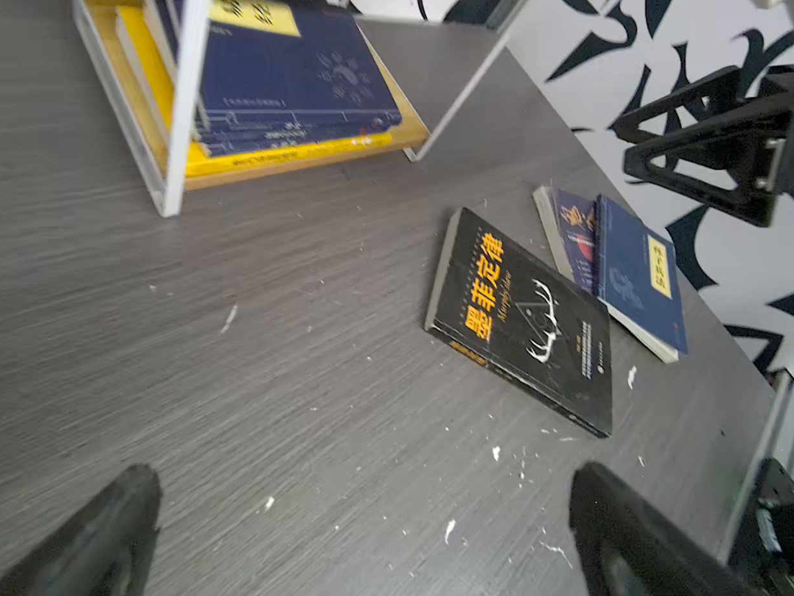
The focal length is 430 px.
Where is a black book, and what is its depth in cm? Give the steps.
Location: (511, 314)
Endpoints: (438, 263), (610, 382)
Apparent span = √((610 - 438)² + (382 - 263)²) = 209 px
Real span ≈ 21.6 cm
Depth = focal length · real span / apparent span = 430 · 21.6 / 209 = 44.4 cm
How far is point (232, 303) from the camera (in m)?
0.32
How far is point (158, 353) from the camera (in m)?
0.28
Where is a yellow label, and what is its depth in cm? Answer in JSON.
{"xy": [661, 281], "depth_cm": 56.6}
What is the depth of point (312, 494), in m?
0.28
